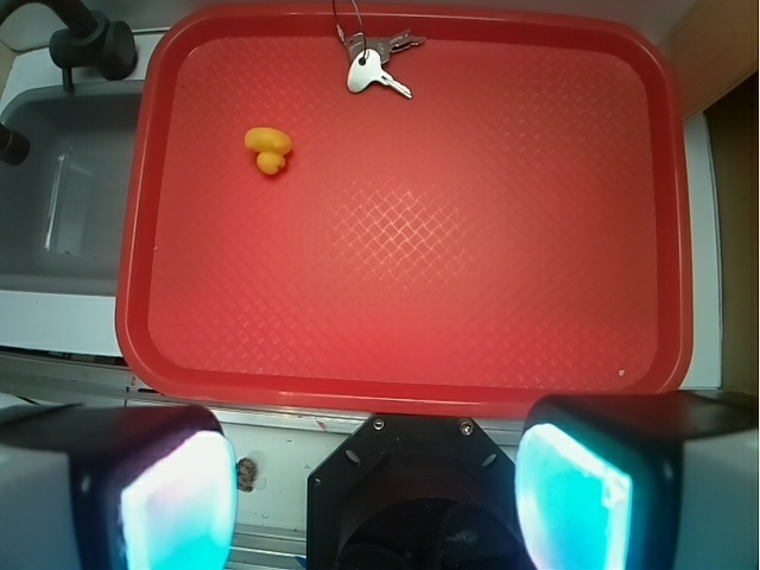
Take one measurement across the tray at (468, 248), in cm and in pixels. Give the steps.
True size ≈ 42.7 cm
Opposite edges: (129, 197), (688, 221)
Apparent size = √((688 − 129)² + (221 − 197)²) = 560 px
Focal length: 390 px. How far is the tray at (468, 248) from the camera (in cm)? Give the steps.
Depth = focal length × true size / apparent size = 390 × 42.7 / 560 = 29.7 cm
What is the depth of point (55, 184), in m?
0.340
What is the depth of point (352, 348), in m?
0.288
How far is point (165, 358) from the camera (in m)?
0.289
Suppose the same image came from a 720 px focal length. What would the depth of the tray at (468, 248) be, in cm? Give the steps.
Depth = focal length × true size / apparent size = 720 × 42.7 / 560 = 54.9 cm
